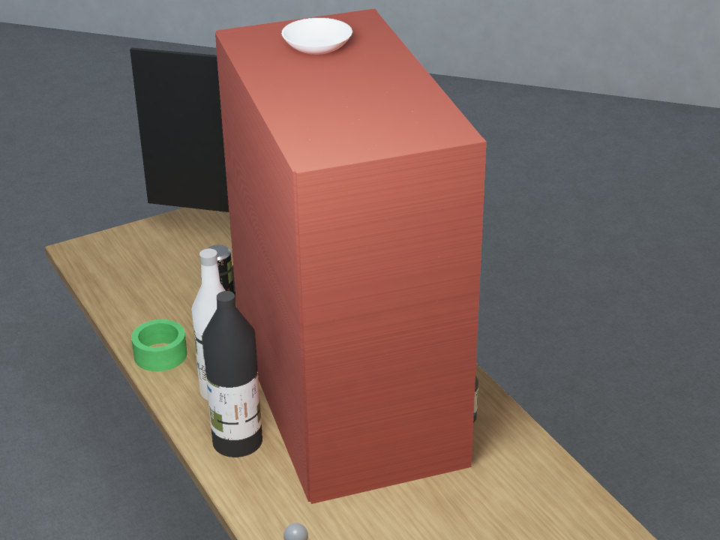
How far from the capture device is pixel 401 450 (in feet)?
7.236

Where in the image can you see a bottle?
(232, 380)

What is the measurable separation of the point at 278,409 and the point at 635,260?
2304 millimetres

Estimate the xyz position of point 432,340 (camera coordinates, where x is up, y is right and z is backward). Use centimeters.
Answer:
(-11.2, 11.4, -209.8)

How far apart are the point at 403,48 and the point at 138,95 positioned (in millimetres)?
641

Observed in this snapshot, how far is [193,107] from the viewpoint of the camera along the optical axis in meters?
2.580

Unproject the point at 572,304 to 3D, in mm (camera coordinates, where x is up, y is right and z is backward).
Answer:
(-107, 666, -4164)

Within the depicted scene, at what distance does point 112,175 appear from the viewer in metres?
4.868

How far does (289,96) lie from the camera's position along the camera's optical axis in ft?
6.743

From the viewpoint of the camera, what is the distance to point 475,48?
5.425m

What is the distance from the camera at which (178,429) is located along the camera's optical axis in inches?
93.28

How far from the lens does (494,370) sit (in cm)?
389.0

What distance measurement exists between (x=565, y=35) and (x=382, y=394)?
11.289 feet

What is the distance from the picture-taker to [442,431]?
221.1cm

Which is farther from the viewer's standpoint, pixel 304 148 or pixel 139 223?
pixel 139 223

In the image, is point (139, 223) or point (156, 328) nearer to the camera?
point (156, 328)

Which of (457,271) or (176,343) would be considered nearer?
(457,271)

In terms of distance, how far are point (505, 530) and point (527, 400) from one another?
164.4 cm
